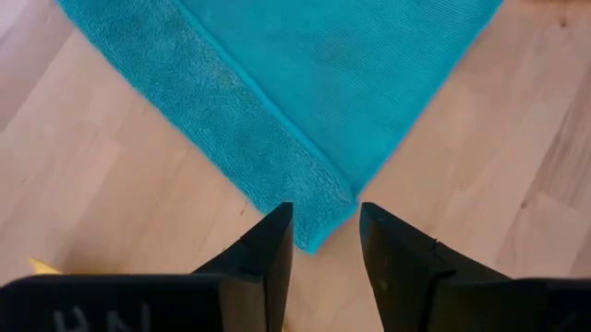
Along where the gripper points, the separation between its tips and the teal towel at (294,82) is 142 millimetres.
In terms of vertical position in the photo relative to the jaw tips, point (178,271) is further down.
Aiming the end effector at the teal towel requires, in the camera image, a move up.
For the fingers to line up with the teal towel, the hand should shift 14 millimetres to the left.
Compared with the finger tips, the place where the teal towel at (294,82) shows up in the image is higher.
